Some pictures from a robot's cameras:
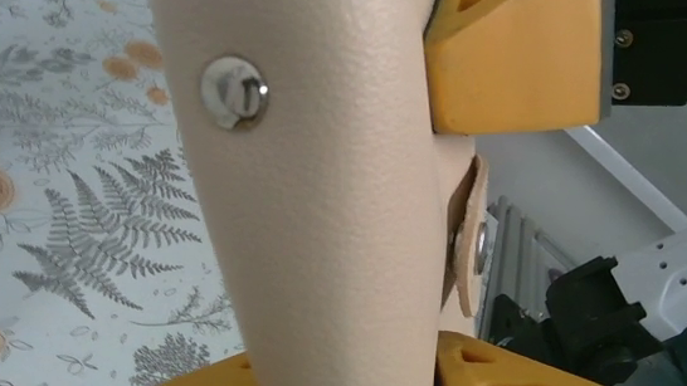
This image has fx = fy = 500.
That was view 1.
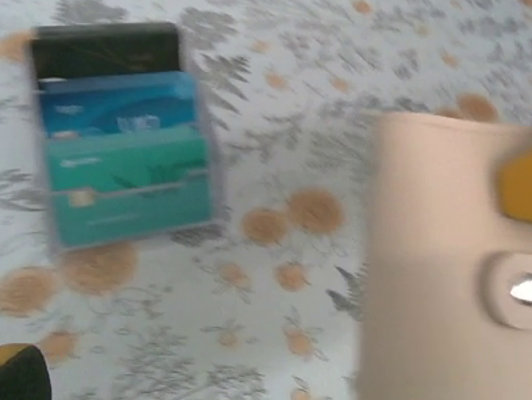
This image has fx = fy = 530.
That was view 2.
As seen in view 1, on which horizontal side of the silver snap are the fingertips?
Right.
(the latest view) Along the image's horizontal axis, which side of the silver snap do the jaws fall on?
Left.
